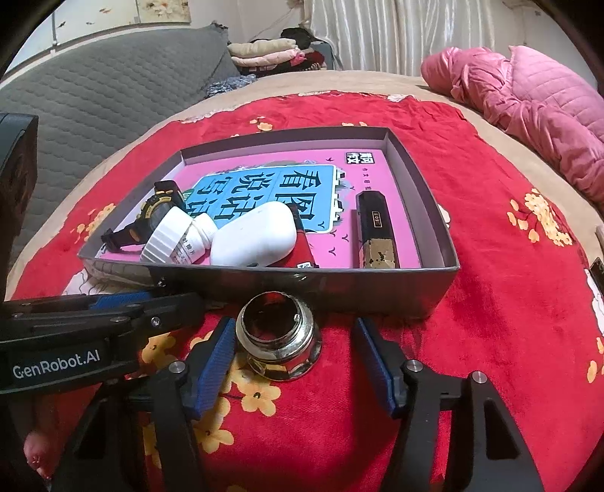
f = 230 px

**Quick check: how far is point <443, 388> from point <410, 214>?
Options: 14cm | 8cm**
14cm

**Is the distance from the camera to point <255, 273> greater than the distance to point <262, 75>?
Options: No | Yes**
No

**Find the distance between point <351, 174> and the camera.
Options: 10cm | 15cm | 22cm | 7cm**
22cm

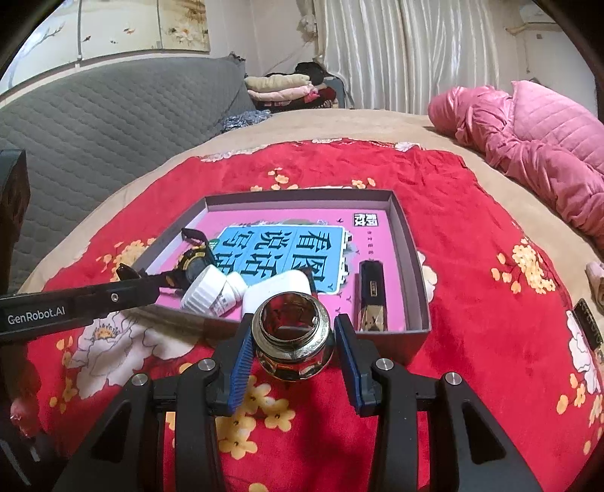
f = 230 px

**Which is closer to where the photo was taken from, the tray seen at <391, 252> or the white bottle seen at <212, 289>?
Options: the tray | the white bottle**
the white bottle

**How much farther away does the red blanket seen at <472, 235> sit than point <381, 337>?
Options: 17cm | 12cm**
12cm

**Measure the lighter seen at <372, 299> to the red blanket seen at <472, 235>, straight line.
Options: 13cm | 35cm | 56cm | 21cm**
21cm

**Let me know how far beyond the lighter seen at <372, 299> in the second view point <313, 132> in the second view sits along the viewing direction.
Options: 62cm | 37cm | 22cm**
62cm

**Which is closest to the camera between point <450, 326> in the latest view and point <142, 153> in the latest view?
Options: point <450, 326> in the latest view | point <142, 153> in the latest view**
point <450, 326> in the latest view

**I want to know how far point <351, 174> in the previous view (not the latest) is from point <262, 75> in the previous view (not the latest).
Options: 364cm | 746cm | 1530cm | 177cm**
177cm

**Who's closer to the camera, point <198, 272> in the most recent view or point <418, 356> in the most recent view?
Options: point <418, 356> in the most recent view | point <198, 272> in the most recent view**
point <418, 356> in the most recent view

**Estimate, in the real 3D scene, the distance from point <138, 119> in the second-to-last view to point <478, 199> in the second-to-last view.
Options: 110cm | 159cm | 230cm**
110cm

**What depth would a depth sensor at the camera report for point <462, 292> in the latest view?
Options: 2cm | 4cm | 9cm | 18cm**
18cm

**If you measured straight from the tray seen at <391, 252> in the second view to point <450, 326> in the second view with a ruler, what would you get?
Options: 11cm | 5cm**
11cm

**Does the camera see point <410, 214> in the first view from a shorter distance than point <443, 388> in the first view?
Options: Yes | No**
No

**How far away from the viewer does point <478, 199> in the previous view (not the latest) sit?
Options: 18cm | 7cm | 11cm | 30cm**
18cm

